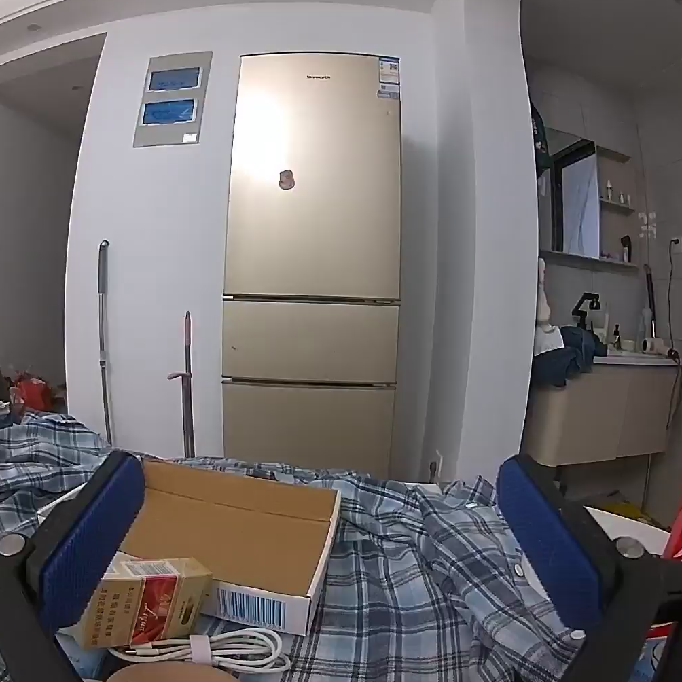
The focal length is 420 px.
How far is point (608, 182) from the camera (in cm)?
163.1
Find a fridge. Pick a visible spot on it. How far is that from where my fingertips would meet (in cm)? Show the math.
Where the fingertips would meet: pixel (321, 449), depth ≈ 12.9 cm
Fridge: pixel (310, 336), depth ≈ 122.6 cm
Ahead = object depth - fingertip depth = 122.6 - 12.9 = 109.7 cm
Right of the fingertips ≈ -2.4 cm
Down from the fingertips ≈ -3.1 cm
Total distance = √(ahead² + right² + down²) = √(109.7² + (-2.4)² + (-3.1)²) = 109.8 cm
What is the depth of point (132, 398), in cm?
177.2
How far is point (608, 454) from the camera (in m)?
1.32
